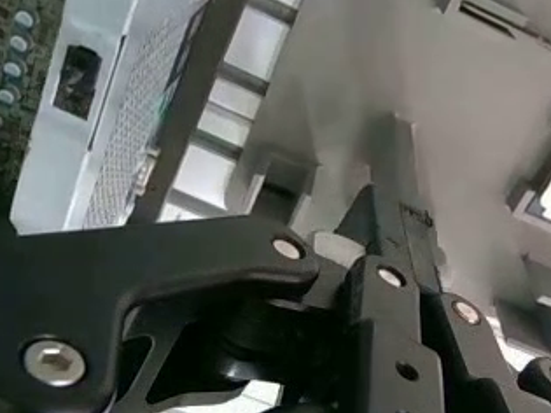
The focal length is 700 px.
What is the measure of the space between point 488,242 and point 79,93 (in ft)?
0.852

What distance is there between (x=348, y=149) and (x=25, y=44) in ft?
0.542

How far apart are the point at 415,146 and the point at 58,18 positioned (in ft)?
0.609

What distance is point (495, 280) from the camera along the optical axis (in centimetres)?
39.4

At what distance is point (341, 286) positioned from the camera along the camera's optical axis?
12.5cm

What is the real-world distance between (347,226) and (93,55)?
83 millimetres

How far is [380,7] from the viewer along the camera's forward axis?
336mm

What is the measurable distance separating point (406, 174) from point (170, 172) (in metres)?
0.134

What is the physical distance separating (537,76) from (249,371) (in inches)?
11.03

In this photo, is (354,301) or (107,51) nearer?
(354,301)

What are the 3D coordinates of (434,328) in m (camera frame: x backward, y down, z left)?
(-0.123, 0.022, -0.029)

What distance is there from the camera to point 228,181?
0.392 metres

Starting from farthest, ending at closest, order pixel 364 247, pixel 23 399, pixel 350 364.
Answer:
pixel 364 247, pixel 350 364, pixel 23 399

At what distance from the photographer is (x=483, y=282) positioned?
39.6 cm

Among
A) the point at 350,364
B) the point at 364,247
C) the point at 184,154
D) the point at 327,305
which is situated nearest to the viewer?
the point at 350,364

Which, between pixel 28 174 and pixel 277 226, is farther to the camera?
pixel 28 174

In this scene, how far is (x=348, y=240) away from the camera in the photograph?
14.6 cm

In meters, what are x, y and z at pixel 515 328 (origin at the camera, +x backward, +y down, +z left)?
(-0.383, 0.069, -0.137)

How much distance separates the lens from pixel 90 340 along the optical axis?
0.263ft

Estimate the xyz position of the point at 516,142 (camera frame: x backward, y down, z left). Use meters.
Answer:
(-0.356, -0.033, -0.126)

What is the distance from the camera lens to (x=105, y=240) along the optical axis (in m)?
0.099

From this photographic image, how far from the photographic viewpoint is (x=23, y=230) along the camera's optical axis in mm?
219

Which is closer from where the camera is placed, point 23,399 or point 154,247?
point 23,399
